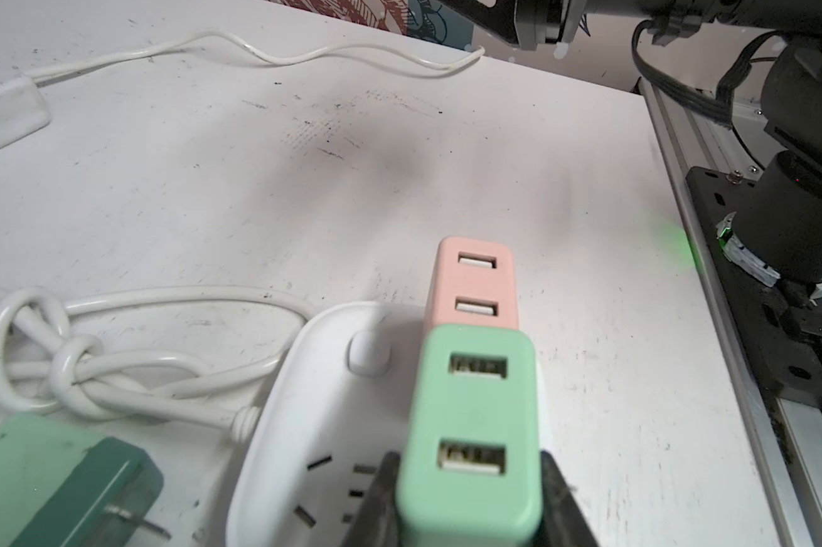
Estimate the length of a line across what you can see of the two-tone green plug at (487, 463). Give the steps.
Real size ≈ 2.5 cm
Opposite edges: (402, 458), (539, 467)
Size in pixels = √((539 − 402)² + (467 − 458)²) = 137 px
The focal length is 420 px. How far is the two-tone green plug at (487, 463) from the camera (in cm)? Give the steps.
Depth = focal length × real size ÷ size in pixels = 420 × 2.5 ÷ 137 = 7.7 cm
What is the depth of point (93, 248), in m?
0.209
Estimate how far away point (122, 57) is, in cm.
34.4
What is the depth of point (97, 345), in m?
0.157
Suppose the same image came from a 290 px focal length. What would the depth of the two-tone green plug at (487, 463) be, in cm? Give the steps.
Depth = focal length × real size ÷ size in pixels = 290 × 2.5 ÷ 137 = 5.3 cm
